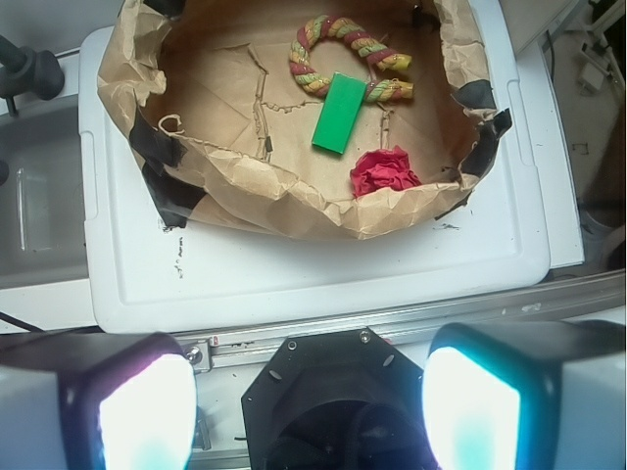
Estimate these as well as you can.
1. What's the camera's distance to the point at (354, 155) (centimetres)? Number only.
29.0
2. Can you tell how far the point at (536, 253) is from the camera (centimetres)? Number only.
28.6
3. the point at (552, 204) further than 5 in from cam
yes
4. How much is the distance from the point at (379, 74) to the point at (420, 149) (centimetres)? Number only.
7.8
